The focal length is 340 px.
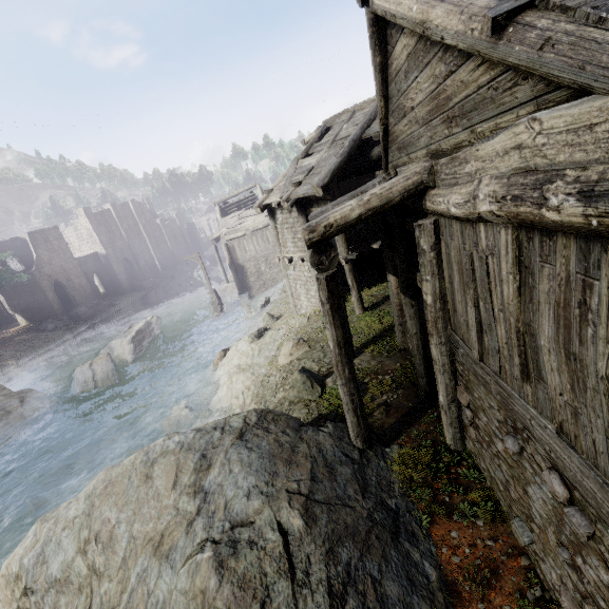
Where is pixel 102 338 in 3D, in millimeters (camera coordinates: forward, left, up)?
(34852, 20386, -3423)

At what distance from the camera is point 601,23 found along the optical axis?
1996mm

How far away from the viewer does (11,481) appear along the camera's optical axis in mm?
15913

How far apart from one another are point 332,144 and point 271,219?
15.3 ft

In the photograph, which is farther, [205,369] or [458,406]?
[205,369]

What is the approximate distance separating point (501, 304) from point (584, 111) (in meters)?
2.12

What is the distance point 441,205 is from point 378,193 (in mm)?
1163

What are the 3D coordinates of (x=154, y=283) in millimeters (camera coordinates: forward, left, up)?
(53746, 23463, 3312)

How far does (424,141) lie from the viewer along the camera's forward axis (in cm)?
541

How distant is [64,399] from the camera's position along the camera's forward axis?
77.3 feet

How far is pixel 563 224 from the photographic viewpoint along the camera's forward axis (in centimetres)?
238

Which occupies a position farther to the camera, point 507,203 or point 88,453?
point 88,453

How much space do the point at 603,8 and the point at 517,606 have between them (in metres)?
6.36

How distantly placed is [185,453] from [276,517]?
7.63ft

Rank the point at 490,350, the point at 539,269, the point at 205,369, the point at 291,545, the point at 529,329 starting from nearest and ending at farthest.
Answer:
the point at 539,269 < the point at 529,329 < the point at 490,350 < the point at 291,545 < the point at 205,369

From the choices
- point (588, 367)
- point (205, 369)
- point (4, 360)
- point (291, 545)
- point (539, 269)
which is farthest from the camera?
point (4, 360)

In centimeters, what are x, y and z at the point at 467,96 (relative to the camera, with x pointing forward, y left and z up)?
(360, -176, 225)

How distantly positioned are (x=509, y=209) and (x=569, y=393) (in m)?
1.69

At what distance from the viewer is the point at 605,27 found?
6.47 ft

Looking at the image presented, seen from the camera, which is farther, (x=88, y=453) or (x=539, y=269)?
(x=88, y=453)

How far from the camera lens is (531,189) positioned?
265 cm

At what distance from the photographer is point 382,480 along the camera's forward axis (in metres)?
6.52

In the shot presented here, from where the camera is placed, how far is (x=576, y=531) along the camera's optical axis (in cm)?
316
